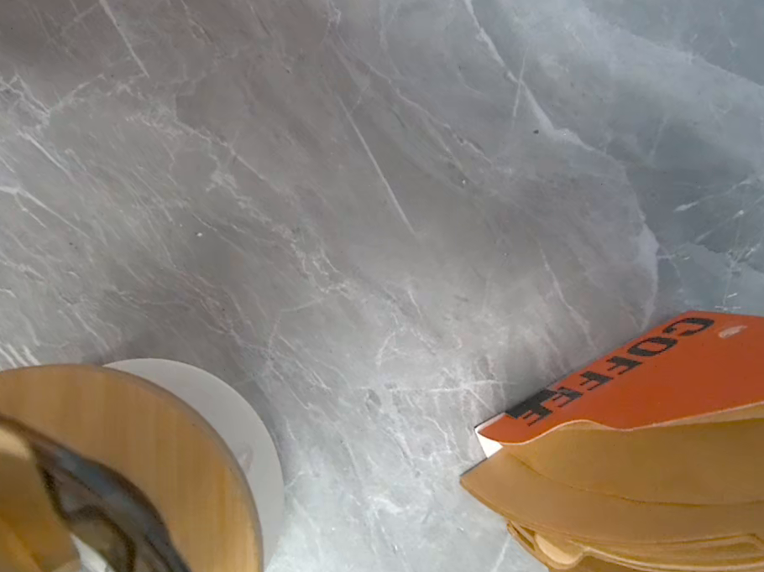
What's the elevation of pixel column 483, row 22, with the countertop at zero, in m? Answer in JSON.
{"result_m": 0.000}
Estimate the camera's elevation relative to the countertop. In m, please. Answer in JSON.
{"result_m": 0.243}
